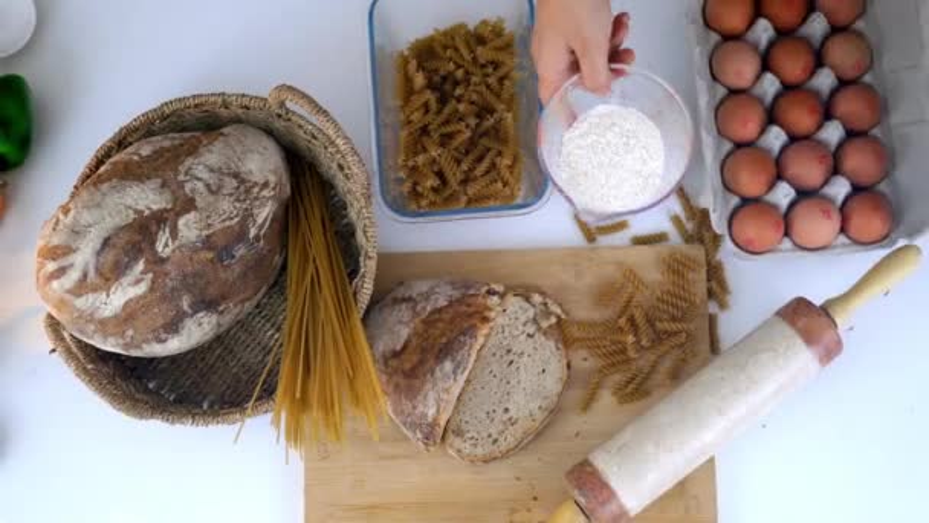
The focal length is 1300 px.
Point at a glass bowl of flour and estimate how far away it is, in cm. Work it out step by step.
Pixel: (616, 144)
Endpoints: (549, 175), (688, 113)
Apparent size = sqrt((688 - 549)^2 + (175 - 113)^2) = 152 px
Real size: about 12.5 cm
Distance = focal length * real size / apparent size = 1300 * 12.5 / 152 = 106.9 cm
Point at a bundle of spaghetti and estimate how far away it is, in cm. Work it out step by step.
Pixel: (321, 331)
Endpoints: (303, 162), (327, 438)
Apparent size = sqrt((327 - 303)^2 + (438 - 162)^2) = 277 px
Real size: about 21.9 cm
Distance = focal length * real size / apparent size = 1300 * 21.9 / 277 = 102.8 cm
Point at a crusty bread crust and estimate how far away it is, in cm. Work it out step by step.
Pixel: (168, 242)
Endpoints: (58, 318), (284, 159)
Apparent size = sqrt((284 - 58)^2 + (318 - 159)^2) = 276 px
Real size: about 20.8 cm
Distance = focal length * real size / apparent size = 1300 * 20.8 / 276 = 98.0 cm
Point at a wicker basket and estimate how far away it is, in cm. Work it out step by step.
Pixel: (255, 334)
Endpoints: (155, 416), (313, 101)
Apparent size = sqrt((313 - 155)^2 + (416 - 101)^2) = 352 px
Real size: about 28.7 cm
Distance = focal length * real size / apparent size = 1300 * 28.7 / 352 = 106.0 cm
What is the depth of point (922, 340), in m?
1.12
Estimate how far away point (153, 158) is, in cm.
98.7
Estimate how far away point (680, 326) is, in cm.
110.0
